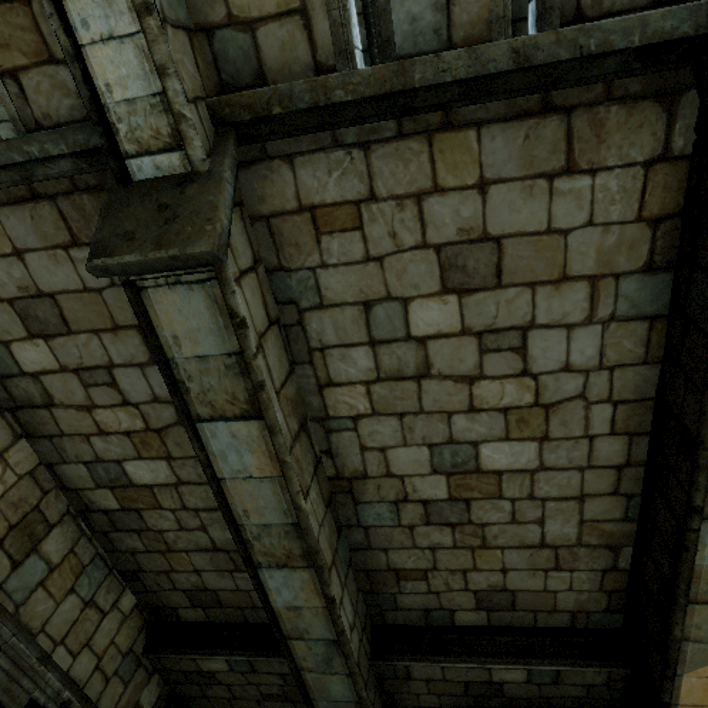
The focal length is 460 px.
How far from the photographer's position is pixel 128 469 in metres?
5.11

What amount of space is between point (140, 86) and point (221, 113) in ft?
1.51

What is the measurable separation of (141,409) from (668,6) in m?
5.08

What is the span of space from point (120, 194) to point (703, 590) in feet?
16.8

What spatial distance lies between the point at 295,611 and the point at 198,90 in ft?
14.9

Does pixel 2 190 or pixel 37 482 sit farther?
pixel 37 482

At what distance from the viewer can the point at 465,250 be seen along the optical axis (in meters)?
3.32

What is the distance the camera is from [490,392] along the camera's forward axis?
3830 mm

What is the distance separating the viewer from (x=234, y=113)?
3.08 meters

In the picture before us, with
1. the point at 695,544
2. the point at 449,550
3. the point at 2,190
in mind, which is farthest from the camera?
the point at 449,550

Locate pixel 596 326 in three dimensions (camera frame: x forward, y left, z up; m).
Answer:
(3.38, -1.89, 0.21)

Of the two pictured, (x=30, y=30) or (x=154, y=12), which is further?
(x=30, y=30)

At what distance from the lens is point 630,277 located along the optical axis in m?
3.16

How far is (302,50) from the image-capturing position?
300cm

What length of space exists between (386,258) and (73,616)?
5487mm

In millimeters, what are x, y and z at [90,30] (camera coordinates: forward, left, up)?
(2818, 1482, 1837)

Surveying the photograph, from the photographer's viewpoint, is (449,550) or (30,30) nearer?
(30,30)

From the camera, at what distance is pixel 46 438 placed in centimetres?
510

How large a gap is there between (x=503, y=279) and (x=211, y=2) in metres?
2.59

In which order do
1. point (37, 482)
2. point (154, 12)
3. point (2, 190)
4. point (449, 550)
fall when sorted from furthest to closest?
1. point (37, 482)
2. point (449, 550)
3. point (2, 190)
4. point (154, 12)

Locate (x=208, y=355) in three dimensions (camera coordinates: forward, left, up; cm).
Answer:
(337, 102, -2)

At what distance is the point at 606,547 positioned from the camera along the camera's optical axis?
444cm

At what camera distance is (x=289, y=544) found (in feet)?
13.5
